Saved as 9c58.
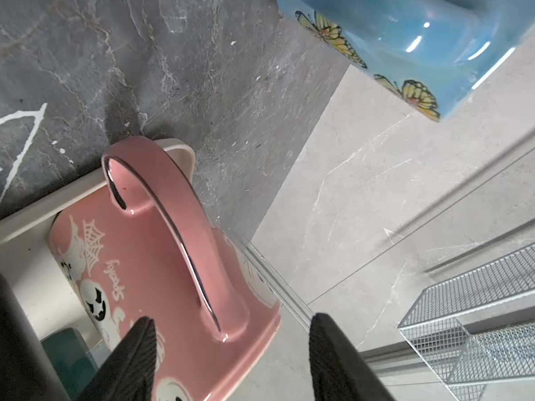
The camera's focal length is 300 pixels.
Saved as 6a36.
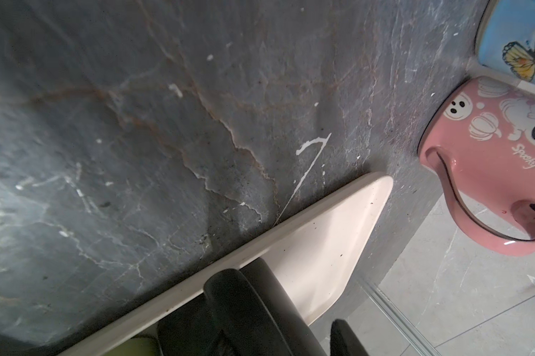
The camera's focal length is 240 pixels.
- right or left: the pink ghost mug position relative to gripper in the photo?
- Right.
